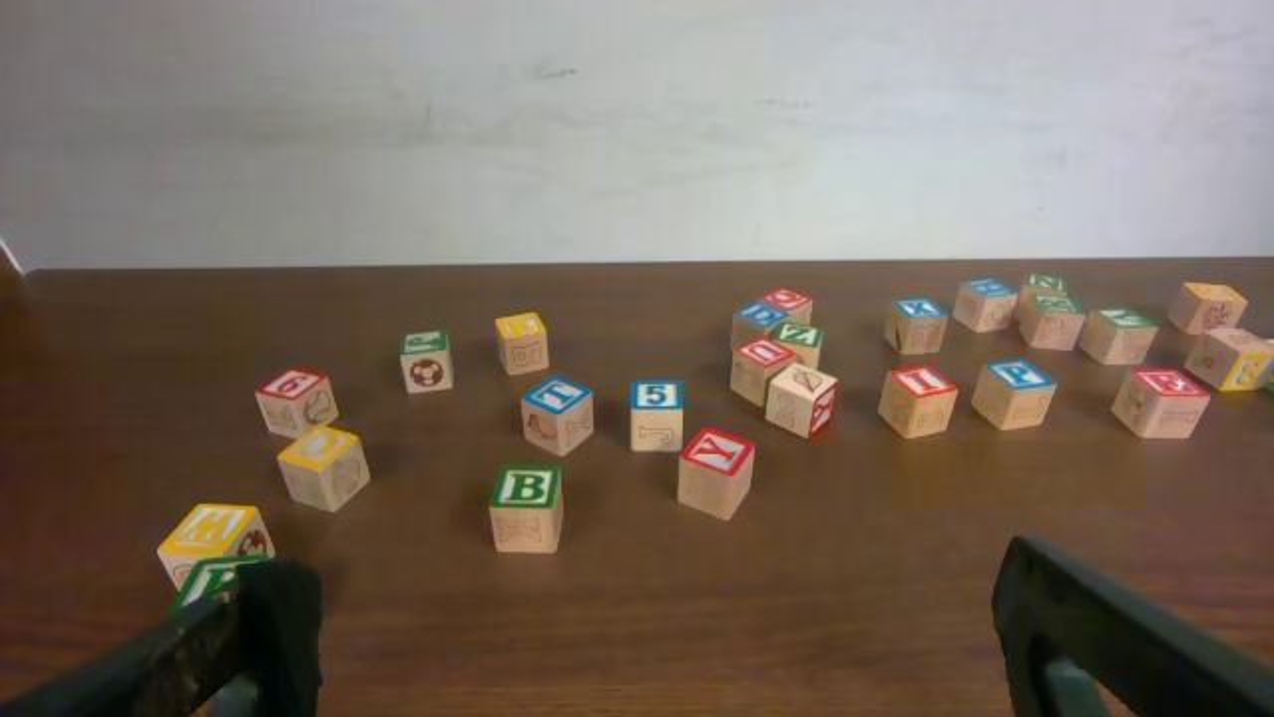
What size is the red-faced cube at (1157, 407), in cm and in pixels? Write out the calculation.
True size ≈ 4.5 cm
Endpoints: (1143, 437), (1176, 372)
Size in the image = √((1176 - 1143)² + (437 - 372)²) = 73 px
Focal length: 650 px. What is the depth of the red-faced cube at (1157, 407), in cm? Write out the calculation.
Distance from the camera = focal length · true size / size in the image = 650 · 4.5 / 73 = 40.1 cm
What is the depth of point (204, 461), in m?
0.373
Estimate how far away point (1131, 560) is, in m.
0.309
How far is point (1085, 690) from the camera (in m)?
0.079
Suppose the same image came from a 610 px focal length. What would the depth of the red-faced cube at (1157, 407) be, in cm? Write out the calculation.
Distance from the camera = focal length · true size / size in the image = 610 · 4.5 / 73 = 37.6 cm
